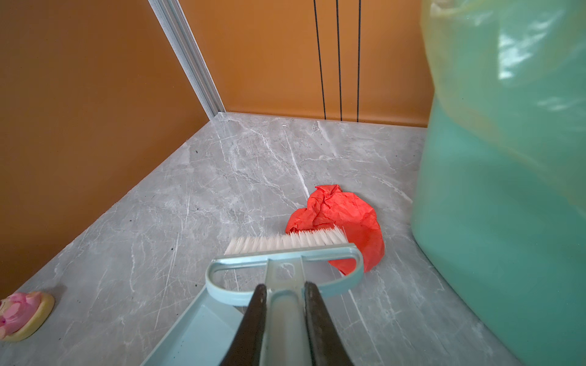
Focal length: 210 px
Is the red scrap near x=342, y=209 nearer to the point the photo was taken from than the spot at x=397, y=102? yes
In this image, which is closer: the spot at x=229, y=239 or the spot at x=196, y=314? the spot at x=196, y=314
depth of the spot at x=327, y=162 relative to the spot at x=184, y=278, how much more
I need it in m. about 0.082 metres
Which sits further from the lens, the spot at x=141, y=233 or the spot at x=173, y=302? the spot at x=141, y=233
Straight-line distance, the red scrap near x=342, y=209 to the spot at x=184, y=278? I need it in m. about 0.222 metres
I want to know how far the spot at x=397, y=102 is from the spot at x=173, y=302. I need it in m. about 0.456 metres
